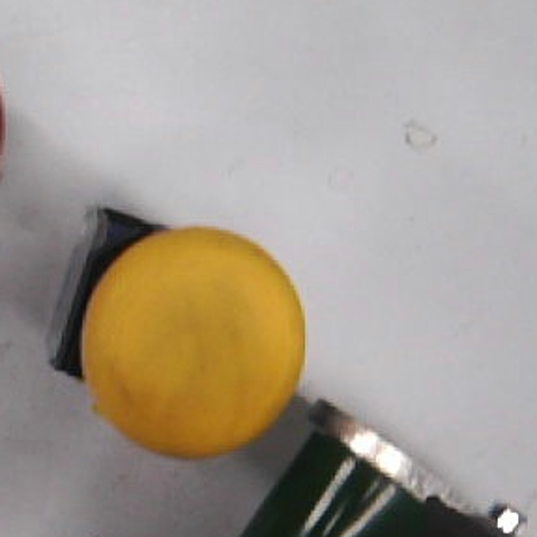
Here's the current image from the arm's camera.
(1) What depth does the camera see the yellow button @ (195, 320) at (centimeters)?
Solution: I'd say 15.1cm.
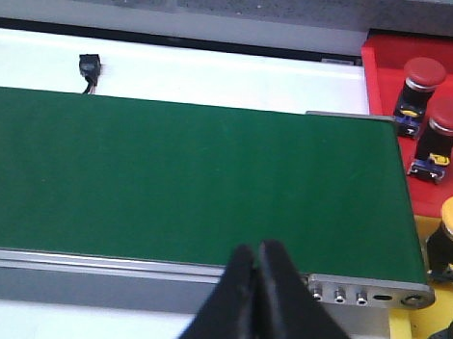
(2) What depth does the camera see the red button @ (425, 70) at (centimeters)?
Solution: I'd say 43.5cm.
